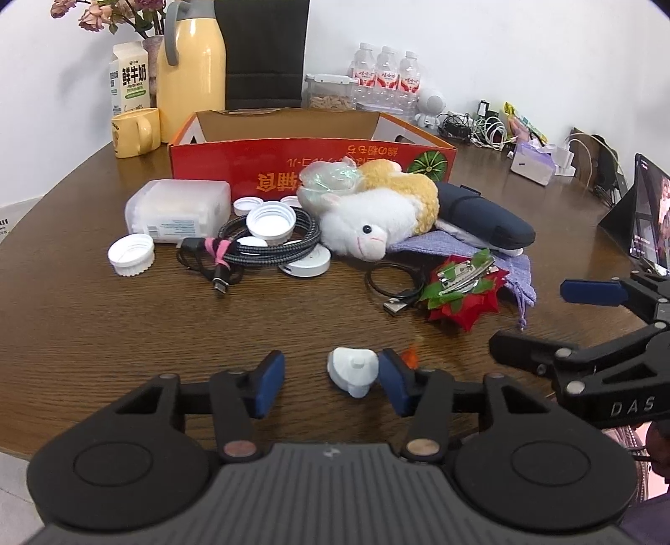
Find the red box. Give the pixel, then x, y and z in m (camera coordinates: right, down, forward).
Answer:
(293, 168), at (-0.040, -0.115, 0.305)

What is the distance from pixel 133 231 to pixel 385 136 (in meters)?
0.43

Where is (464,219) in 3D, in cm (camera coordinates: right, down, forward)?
(12.4, -5.8, 27.4)

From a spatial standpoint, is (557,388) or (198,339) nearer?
(557,388)

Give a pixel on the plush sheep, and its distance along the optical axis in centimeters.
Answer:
(373, 218), 23.3 centimeters

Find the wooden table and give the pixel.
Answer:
(105,336)

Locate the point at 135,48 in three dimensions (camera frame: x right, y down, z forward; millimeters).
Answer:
(-421, -496, 425)

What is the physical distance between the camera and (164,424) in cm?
6.3

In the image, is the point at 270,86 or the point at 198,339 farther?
the point at 270,86

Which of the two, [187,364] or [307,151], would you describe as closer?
[187,364]

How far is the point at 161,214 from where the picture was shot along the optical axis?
0.23 m

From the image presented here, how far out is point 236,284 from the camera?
0.720ft

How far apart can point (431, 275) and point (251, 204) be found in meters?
0.18

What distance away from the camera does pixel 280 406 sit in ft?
0.50

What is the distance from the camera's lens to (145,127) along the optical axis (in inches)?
15.83

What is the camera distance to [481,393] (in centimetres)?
9.1

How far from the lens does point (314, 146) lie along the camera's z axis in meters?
0.29

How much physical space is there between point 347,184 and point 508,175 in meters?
0.50

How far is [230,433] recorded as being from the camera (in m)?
0.07

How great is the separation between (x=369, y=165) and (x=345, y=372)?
0.699 feet
